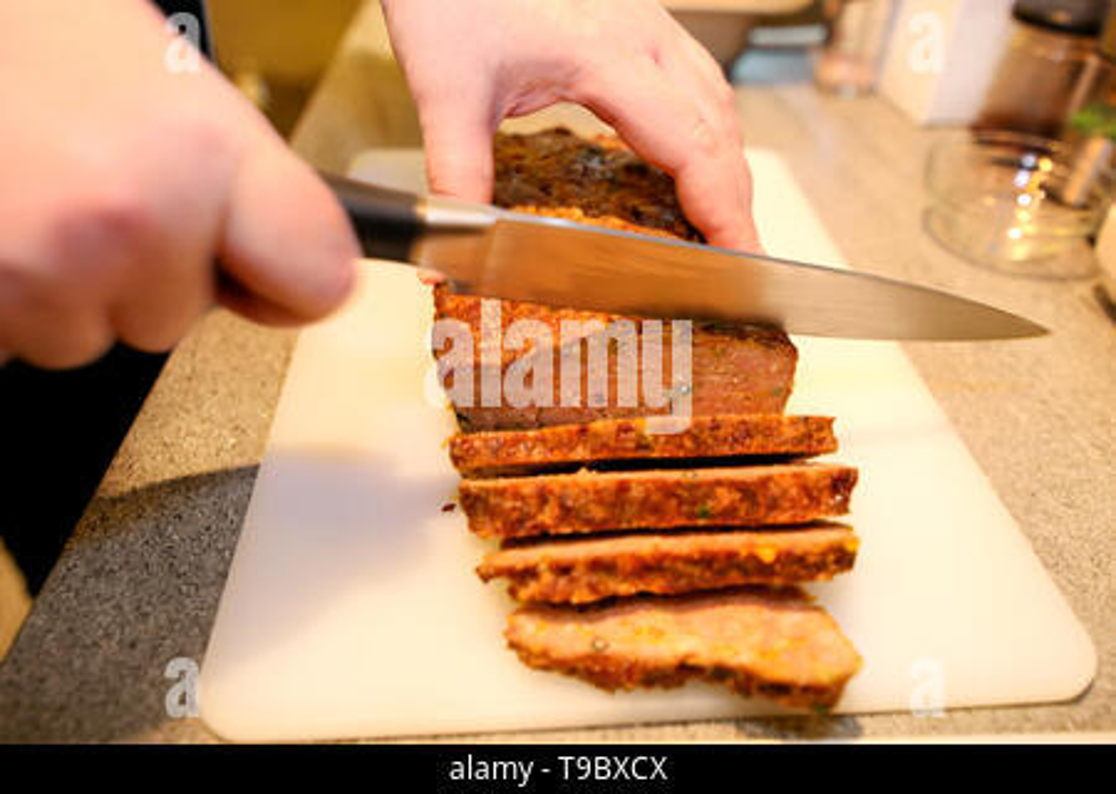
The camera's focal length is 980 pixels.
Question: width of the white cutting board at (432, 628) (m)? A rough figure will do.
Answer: 0.25 metres

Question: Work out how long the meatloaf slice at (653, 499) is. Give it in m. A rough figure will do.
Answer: 0.11 metres

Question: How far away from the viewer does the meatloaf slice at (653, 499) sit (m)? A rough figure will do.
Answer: 0.28 metres

